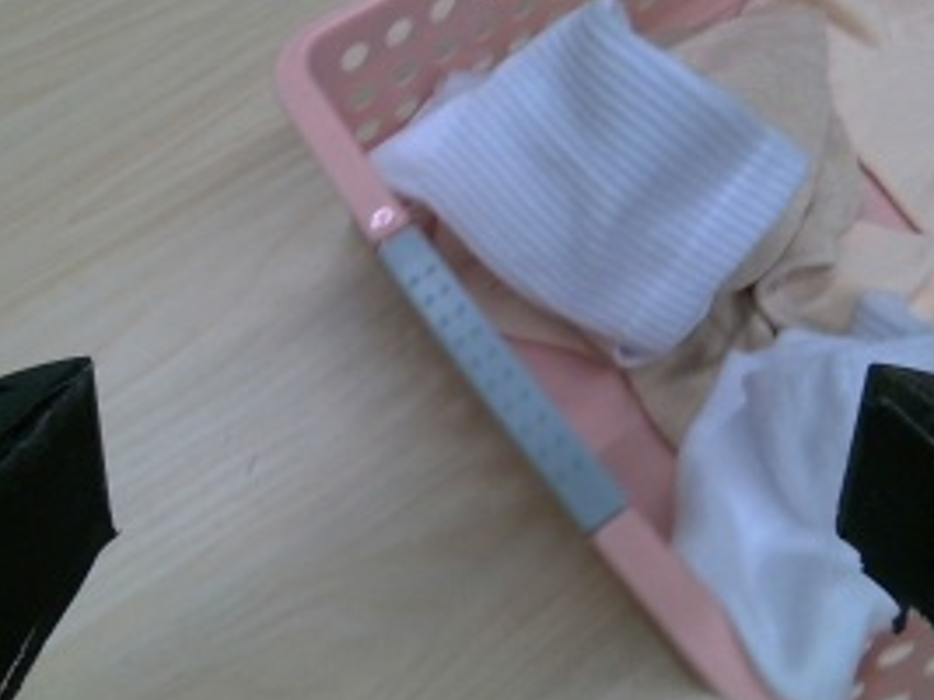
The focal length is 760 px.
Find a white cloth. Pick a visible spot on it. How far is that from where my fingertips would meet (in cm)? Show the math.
Where the fingertips would meet: pixel (466, 397), depth ≈ 11.4 cm
White cloth: pixel (599, 169), depth ≈ 20.5 cm
Ahead = object depth − fingertip depth = 20.5 − 11.4 = 9.1 cm
Right of the fingertips ≈ 4.4 cm
Down from the fingertips ≈ -5.5 cm
Straight-line distance = √(ahead² + right² + down²) = √(9.1² + 4.4² + (-5.5)²) = 11.5 cm
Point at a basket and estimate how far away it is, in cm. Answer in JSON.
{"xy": [467, 5], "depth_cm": 22.5}
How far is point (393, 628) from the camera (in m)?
0.226
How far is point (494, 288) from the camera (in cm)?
25.7
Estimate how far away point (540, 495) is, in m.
0.238
